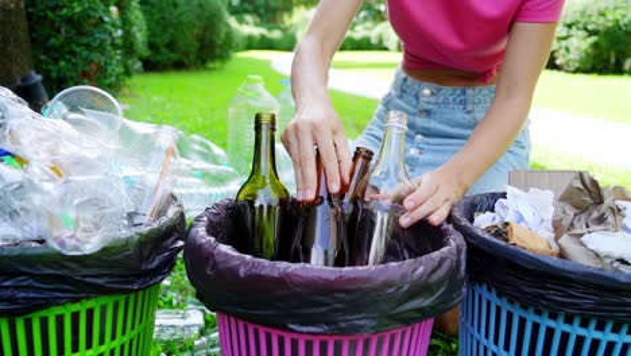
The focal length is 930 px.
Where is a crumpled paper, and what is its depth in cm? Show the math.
Location: (523, 212)
Opposite edges: (476, 216), (552, 215)
Size in the image = √((552 − 476)² + (216 − 215)²) = 76 px
Actual size ≈ 11.3 cm
Distance = focal length × actual size / size in the image = 930 × 11.3 / 76 = 138.3 cm
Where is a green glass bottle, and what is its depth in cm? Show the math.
Location: (263, 193)
Opposite edges: (262, 256), (264, 113)
Size in the image = √((264 − 262)² + (256 − 113)²) = 143 px
Actual size ≈ 19.9 cm
Distance = focal length × actual size / size in the image = 930 × 19.9 / 143 = 129.4 cm
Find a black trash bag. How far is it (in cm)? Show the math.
Location: (324, 283)
Opposite edges: (186, 270), (461, 289)
Size in the image = √((461 − 186)² + (289 − 270)²) = 276 px
Actual size ≈ 32.4 cm
Distance = focal length × actual size / size in the image = 930 × 32.4 / 276 = 109.2 cm
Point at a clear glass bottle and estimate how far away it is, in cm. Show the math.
Location: (384, 190)
Opposite edges: (370, 264), (401, 112)
Size in the image = √((401 − 370)² + (264 − 112)²) = 155 px
Actual size ≈ 21.9 cm
Distance = focal length × actual size / size in the image = 930 × 21.9 / 155 = 131.4 cm
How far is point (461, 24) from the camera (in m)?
1.639
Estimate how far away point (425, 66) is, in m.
1.788
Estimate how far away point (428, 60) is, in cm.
177.4
